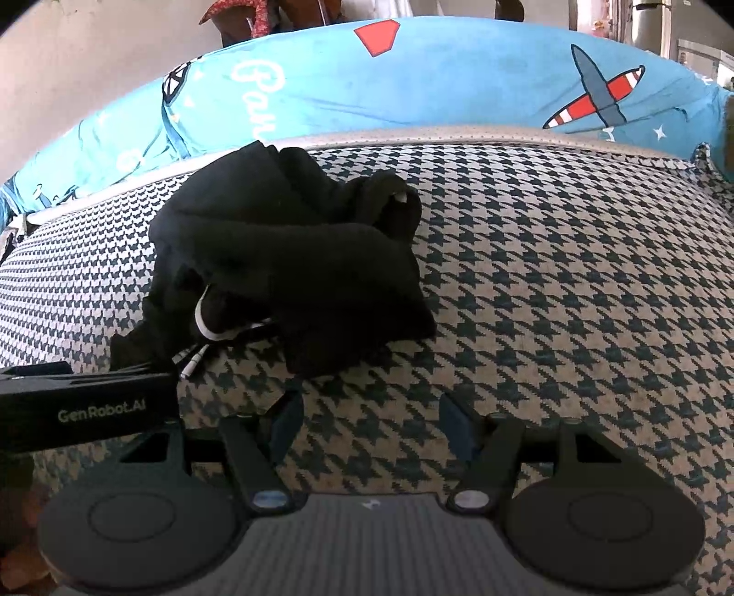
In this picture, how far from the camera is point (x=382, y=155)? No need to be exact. Approximately 358 millimeters.
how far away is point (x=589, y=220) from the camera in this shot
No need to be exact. About 247 millimeters.
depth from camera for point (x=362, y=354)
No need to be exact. Depth: 177 millimeters.
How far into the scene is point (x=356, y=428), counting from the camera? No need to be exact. Approximately 173 millimeters.
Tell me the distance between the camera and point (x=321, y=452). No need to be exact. Depth: 167 millimeters.
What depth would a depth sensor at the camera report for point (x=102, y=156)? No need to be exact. It's 435 millimeters away.
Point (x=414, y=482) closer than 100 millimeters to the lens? no
